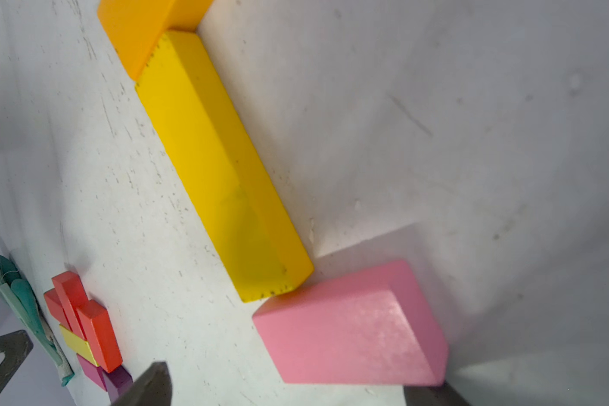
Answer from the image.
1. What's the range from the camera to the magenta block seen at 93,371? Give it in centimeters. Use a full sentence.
In camera coordinates, the magenta block seen at 93,371 has a depth of 30.4 cm.
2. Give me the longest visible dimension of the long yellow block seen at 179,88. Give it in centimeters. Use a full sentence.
The longest side of the long yellow block seen at 179,88 is approximately 8.9 cm.
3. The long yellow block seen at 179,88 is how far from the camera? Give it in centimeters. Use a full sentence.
The distance from the camera to the long yellow block seen at 179,88 is 9.7 cm.
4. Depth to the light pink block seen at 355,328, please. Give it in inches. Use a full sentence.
The light pink block seen at 355,328 lies at roughly 3.3 in from the camera.
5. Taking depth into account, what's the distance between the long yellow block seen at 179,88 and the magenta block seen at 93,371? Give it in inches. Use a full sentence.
The straight-line distance between the long yellow block seen at 179,88 and the magenta block seen at 93,371 is 13.0 in.
